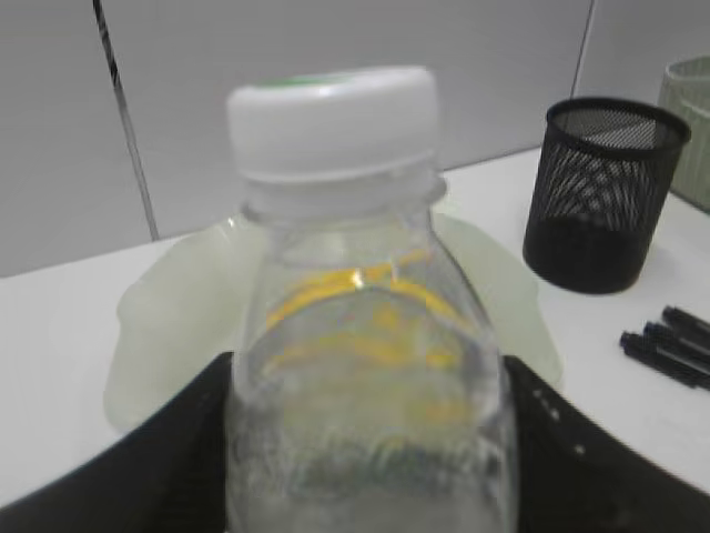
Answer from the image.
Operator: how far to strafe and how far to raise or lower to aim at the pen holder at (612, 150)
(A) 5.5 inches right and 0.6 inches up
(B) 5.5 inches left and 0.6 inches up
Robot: A
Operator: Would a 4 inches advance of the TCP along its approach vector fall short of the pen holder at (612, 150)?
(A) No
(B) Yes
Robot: B
